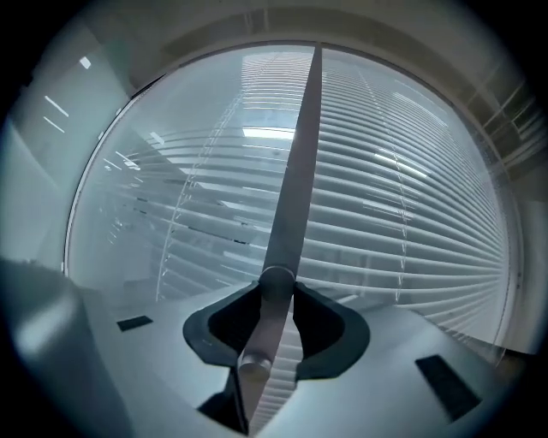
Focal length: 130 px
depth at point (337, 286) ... 11.6 centimeters
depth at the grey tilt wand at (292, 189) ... 12.7 centimeters
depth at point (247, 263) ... 13.6 centimeters
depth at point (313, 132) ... 13.8 centimeters
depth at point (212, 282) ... 13.4 centimeters
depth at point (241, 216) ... 15.1 centimeters
